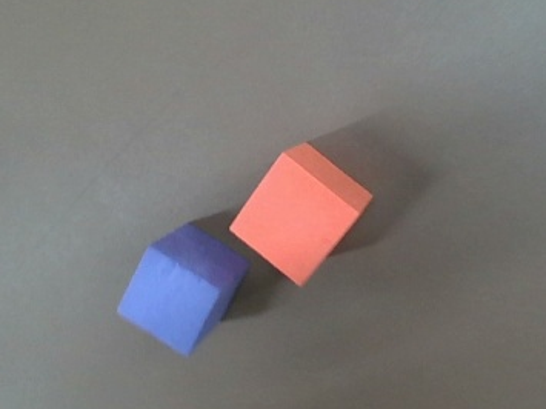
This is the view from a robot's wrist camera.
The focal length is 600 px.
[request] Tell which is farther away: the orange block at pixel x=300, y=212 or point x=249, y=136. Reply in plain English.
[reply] Given the orange block at pixel x=300, y=212 and point x=249, y=136, the farther one from the lens is point x=249, y=136.
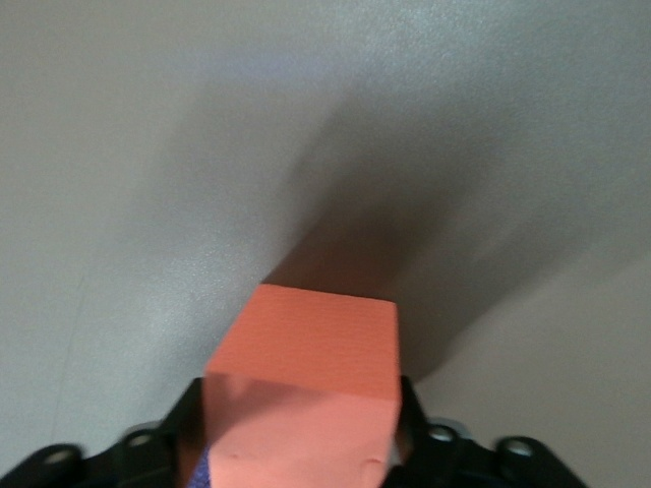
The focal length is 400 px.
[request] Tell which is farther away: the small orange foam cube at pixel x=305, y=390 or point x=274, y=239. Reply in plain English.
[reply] Given the small orange foam cube at pixel x=305, y=390 and point x=274, y=239, the farther one from the lens is point x=274, y=239.
